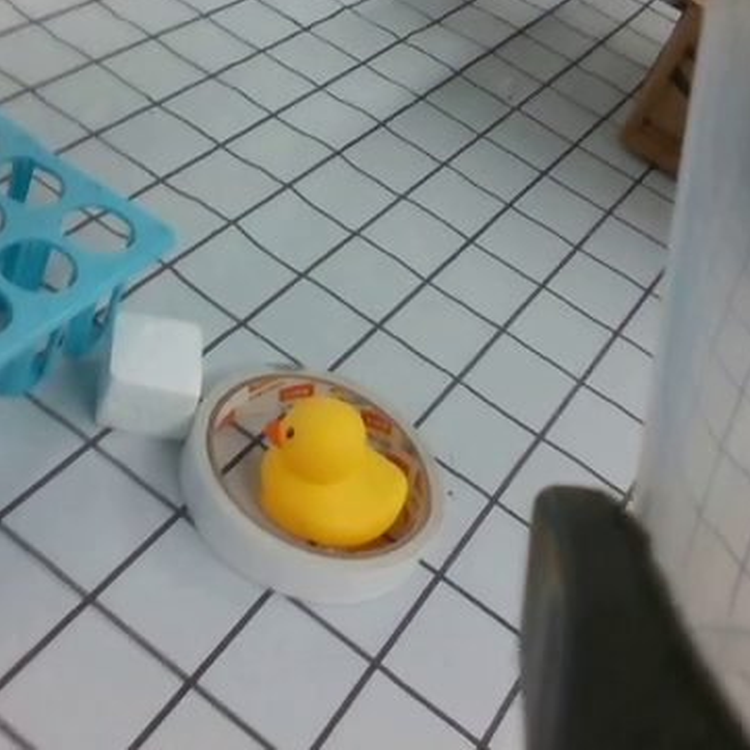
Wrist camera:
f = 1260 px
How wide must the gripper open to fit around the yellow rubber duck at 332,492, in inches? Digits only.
1.6
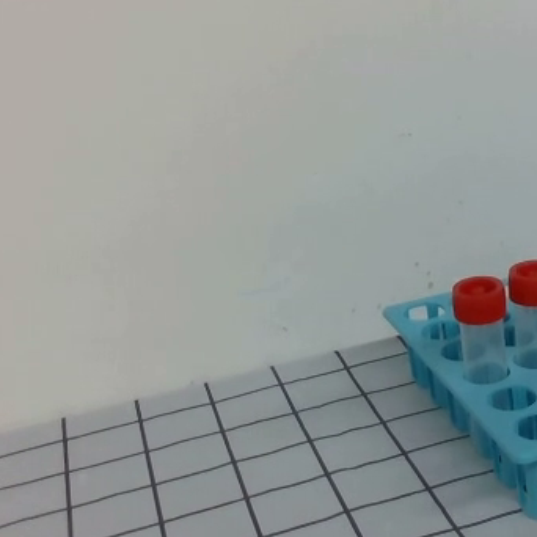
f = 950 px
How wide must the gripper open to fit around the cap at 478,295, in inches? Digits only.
1.1
